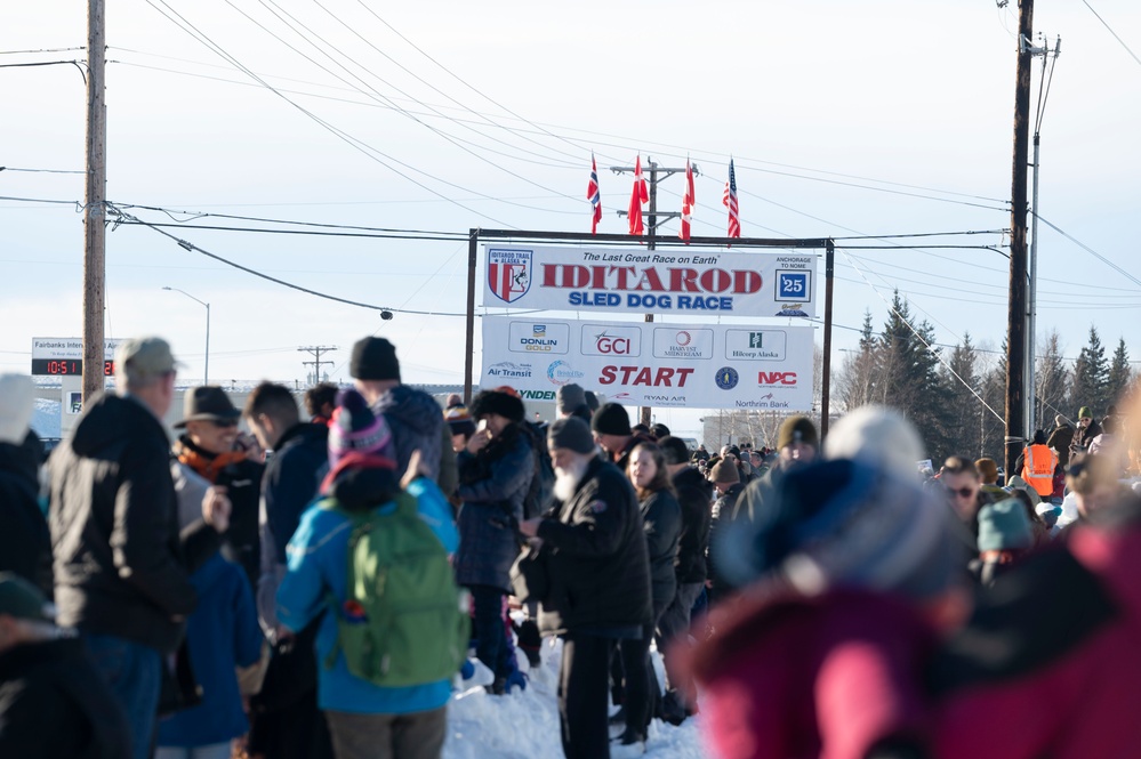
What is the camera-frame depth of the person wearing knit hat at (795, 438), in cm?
1732.8
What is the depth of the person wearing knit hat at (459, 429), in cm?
1879.7
